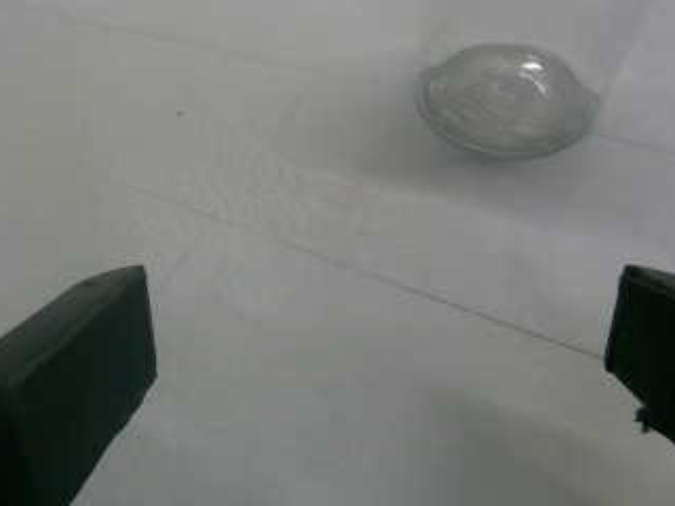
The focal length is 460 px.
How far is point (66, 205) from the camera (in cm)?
19.2
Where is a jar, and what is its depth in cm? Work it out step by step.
Pixel: (507, 100)
Edge pixels: (418, 79), (614, 79)
Size in the image = 614 - 418 = 196 px
Physical size: about 8.5 cm
Distance from the camera = focal length * physical size / size in the image = 460 * 8.5 / 196 = 19.9 cm
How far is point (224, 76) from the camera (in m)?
0.226
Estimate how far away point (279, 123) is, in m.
0.205
